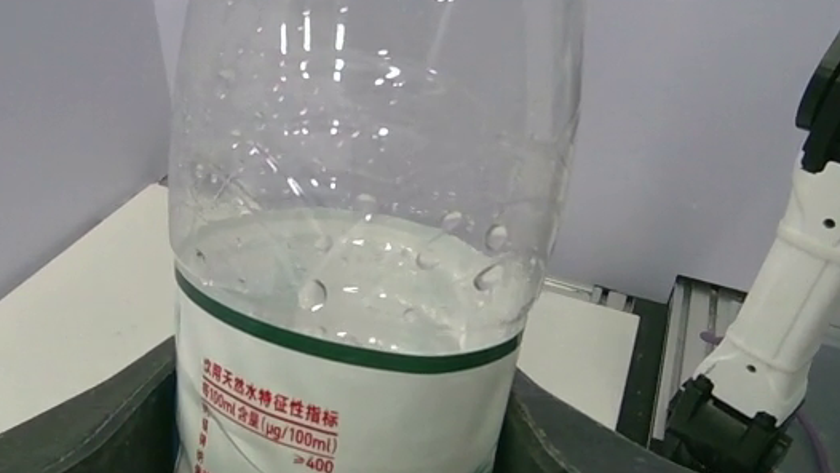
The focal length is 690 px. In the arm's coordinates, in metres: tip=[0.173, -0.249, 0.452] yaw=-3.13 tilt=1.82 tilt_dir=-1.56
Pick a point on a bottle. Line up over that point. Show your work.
Bottle: at (353, 216)
Going straight down, the gripper lands: below the picture
Offset right in the picture ≈ 0.005 m
Offset up in the picture ≈ -0.034 m, ignoring height (the point only appears above the landing spot because of the viewpoint)
Picture right, in the arm's axes = (cos(yaw), sin(yaw)) = (cos(-3.13), sin(-3.13)) = (-1.000, -0.012)
Picture up, in the arm's axes = (-sin(yaw), cos(yaw)) = (0.012, -1.000)
Move = offset right * picture right + offset up * picture up = 0.005 * (-1.000, -0.012) + (-0.034) * (0.012, -1.000) = (-0.005, 0.034) m
Goal = tip + move = (0.173, -0.249) + (-0.005, 0.034) = (0.168, -0.215) m
Length of the move = sqrt((-0.005)^2 + 0.034^2) = 0.034 m
Lined up to begin with (within 0.02 m)? 0.034 >= 0.02, so no
